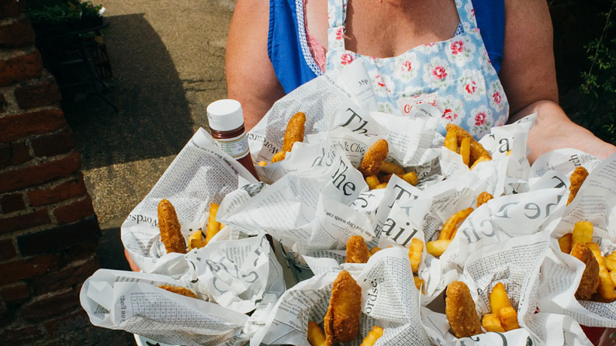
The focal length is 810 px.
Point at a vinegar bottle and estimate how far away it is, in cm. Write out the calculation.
Location: (230, 131)
Opposite edges: (216, 101), (257, 178)
Span in the image = √((257 - 216)² + (178 - 101)²) = 87 px
Actual span ≈ 10.7 cm
Depth = focal length × actual span / span in the image = 810 × 10.7 / 87 = 99.6 cm
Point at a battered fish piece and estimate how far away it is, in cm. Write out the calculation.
Location: (343, 309)
Opposite edges: (338, 341), (347, 271)
Span in the image = √((347 - 338)² + (341 - 271)²) = 71 px
Actual span ≈ 7.8 cm
Depth = focal length × actual span / span in the image = 810 × 7.8 / 71 = 89.0 cm
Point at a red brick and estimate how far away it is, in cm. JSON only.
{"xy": [36, 174], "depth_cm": 151.0}
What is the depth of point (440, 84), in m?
1.26
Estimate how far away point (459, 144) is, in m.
1.13
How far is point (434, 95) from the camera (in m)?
1.26
